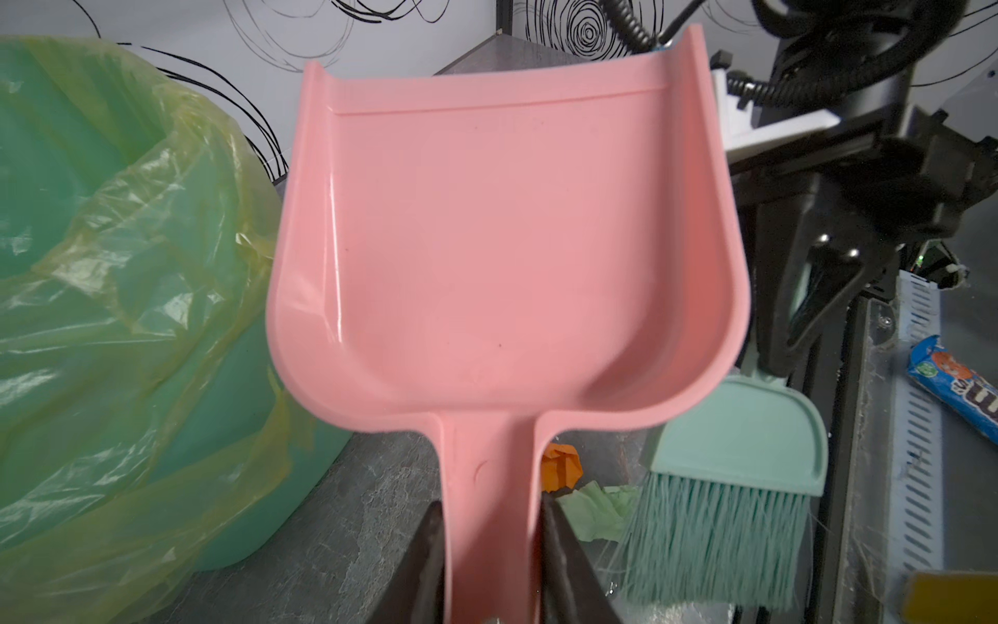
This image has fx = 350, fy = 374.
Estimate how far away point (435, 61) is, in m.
0.733
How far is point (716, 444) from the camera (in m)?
0.181
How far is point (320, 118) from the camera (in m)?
0.131
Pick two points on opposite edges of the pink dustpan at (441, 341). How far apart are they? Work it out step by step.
Physical size ≈ 12.6 cm
Edges: (273, 358), (749, 311)
Size in pixels = √((749 − 273)² + (358 − 311)²) = 478 px
